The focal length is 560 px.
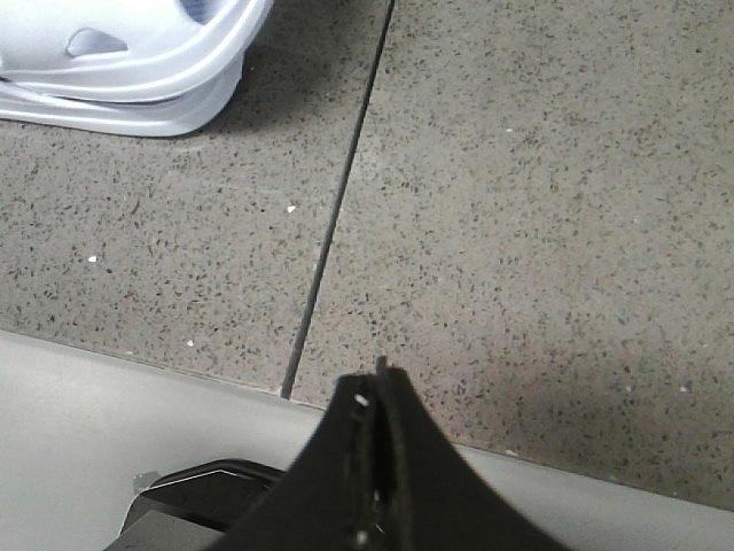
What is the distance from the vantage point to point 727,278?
0.789ft

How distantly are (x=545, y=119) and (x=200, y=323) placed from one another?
0.192 meters

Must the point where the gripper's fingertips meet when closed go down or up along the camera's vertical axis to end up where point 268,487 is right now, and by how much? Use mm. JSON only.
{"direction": "down", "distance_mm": 63}

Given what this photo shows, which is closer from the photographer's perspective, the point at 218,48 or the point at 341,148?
the point at 218,48

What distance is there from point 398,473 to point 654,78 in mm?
267

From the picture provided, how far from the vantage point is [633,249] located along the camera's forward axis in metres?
0.250

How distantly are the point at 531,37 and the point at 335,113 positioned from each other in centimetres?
10.8

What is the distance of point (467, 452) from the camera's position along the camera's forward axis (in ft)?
0.763

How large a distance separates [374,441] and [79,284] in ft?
0.773

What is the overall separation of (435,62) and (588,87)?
0.252ft

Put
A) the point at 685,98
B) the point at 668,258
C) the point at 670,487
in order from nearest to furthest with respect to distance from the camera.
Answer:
1. the point at 670,487
2. the point at 668,258
3. the point at 685,98

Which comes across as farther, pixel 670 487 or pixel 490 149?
pixel 490 149

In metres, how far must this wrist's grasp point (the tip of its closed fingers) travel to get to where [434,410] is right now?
0.129

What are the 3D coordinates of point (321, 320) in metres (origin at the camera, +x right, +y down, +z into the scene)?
(-0.019, 0.027, 0.258)

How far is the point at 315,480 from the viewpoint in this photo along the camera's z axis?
7.6 cm

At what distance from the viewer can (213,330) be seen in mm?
264

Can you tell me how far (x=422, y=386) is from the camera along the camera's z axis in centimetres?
24.3

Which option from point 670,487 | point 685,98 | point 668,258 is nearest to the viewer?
point 670,487

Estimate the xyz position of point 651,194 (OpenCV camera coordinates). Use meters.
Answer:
(0.130, -0.030, 0.257)

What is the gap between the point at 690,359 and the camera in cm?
23.2

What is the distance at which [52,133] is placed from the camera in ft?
1.030

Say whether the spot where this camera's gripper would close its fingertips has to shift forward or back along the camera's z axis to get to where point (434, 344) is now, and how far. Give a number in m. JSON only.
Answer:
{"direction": "forward", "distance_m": 0.131}

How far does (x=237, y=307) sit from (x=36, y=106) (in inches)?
6.06

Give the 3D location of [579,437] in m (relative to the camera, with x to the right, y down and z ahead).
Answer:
(0.087, 0.070, 0.228)

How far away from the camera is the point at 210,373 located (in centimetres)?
25.8

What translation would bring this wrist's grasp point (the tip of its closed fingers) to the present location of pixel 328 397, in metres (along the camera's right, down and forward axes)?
(-0.018, 0.027, 0.130)
